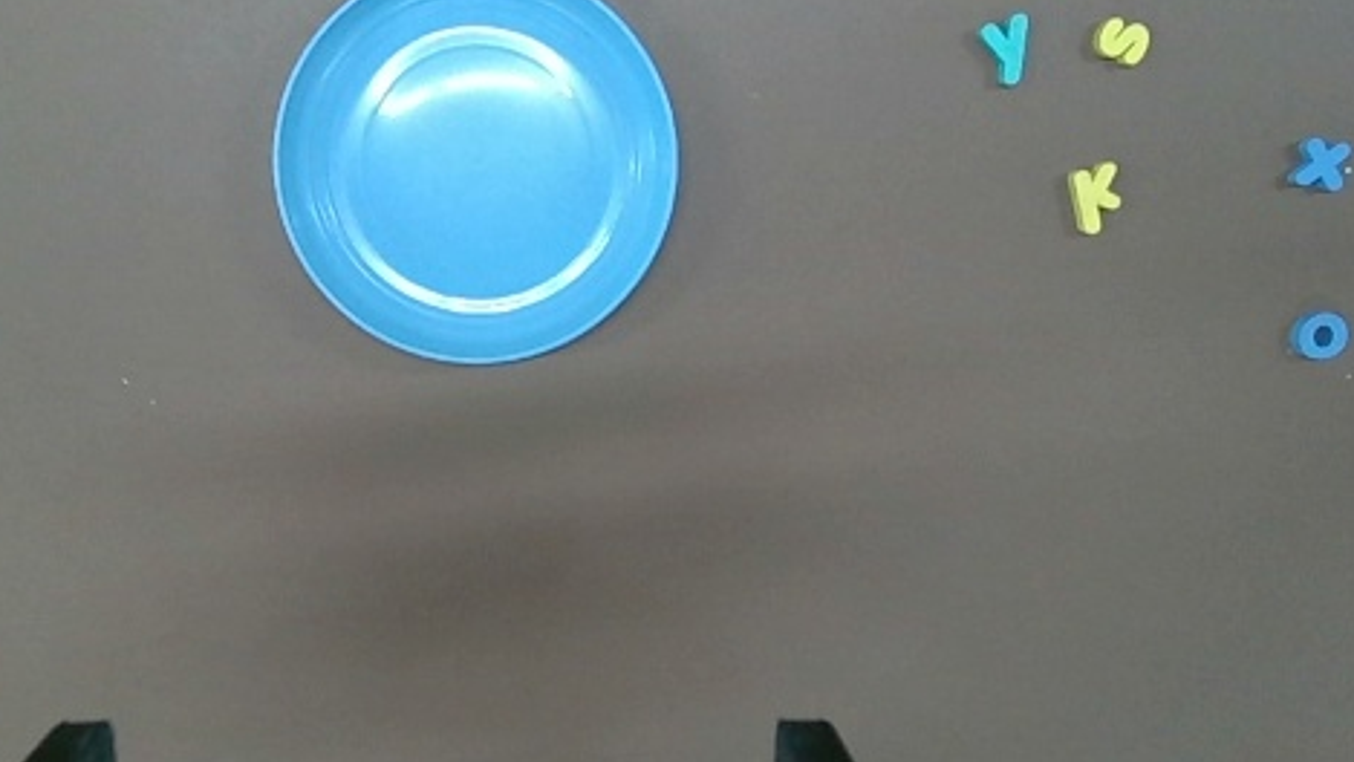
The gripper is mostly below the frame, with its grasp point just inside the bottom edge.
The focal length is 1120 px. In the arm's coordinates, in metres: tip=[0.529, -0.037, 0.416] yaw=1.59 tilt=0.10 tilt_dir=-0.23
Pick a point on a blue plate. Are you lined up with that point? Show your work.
Blue plate: at (474, 139)
Spot straight below the gripper: (519, 297)
Gap right in the image ≈ -0.020 m
Gap up in the image ≈ 0.079 m
Image right, in the arm's axes = (cos(yaw), sin(yaw)) = (cos(1.59), sin(1.59)) = (-0.019, 1.000)
Image up, in the arm's axes = (-sin(yaw), cos(yaw)) = (-1.000, -0.019)
Move = gap right * image right + gap up * image up = -0.020 * (-0.019, 1.000) + 0.079 * (-1.000, -0.019) = (-0.079, -0.022) m
New position = tip + move = (0.529, -0.037) + (-0.079, -0.022) = (0.450, -0.059) m
Distance to move = sqrt((-0.079)^2 + (-0.022)^2) = 0.082 m
Lined up (within 0.02 m)? 0.082 >= 0.02, so no
